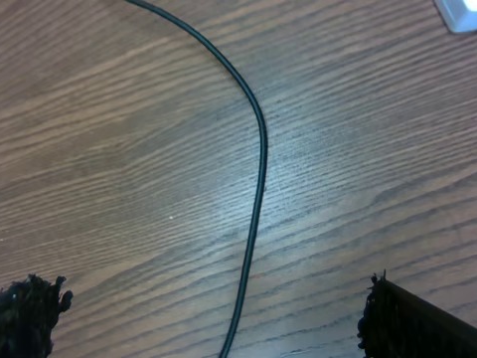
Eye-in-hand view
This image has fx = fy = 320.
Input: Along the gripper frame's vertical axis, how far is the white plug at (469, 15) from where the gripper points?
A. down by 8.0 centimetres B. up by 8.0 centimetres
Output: B
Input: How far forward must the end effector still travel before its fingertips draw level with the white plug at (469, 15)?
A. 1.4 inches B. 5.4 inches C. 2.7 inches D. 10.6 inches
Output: B
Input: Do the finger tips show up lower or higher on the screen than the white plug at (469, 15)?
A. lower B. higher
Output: A
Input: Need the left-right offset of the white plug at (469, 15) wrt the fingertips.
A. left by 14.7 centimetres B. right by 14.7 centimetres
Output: B
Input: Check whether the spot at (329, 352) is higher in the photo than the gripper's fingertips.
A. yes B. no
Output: B
